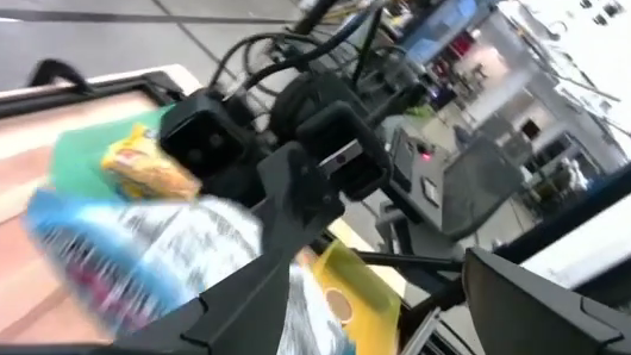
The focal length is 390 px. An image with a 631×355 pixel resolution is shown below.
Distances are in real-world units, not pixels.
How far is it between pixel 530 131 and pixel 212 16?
3.543 metres

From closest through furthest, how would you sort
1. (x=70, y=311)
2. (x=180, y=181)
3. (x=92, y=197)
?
(x=70, y=311) < (x=92, y=197) < (x=180, y=181)

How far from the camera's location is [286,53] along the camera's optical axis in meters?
1.235

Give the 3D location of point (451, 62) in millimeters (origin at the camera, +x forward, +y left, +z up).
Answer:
(4453, -1599, 1340)

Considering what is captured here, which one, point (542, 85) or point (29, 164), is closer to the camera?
point (29, 164)

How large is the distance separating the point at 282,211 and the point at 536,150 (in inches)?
189.70

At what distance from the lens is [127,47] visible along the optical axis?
2.413m

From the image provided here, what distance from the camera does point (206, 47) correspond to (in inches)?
120.46

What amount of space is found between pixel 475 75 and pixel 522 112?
0.674m

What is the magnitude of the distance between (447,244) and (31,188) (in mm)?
1824

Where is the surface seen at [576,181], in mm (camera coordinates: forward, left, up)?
(4155, -2980, -45)

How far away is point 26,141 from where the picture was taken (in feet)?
1.774

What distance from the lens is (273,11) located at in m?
4.823

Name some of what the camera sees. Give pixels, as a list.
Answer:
- packet (139, 257)

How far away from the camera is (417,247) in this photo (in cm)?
170.2

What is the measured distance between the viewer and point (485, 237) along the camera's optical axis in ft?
11.815

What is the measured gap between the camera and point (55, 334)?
40.9 centimetres

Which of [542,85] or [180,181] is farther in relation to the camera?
[542,85]
